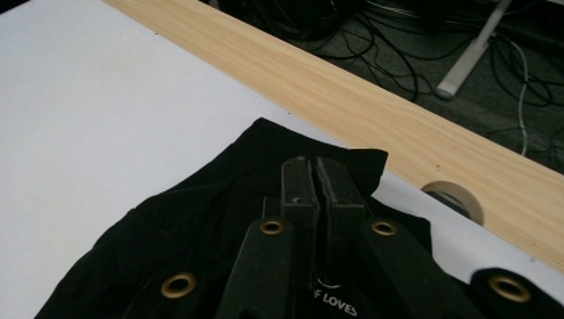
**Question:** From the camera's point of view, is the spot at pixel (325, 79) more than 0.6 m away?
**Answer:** no

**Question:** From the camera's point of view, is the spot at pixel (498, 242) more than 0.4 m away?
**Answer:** no

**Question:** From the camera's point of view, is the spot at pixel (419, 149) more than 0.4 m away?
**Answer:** no

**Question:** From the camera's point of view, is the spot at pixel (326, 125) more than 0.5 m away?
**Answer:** no

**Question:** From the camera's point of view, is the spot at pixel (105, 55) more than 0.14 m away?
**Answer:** yes

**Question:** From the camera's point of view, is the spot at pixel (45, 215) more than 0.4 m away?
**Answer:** no

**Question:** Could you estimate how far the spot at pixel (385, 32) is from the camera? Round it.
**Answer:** approximately 1.39 m

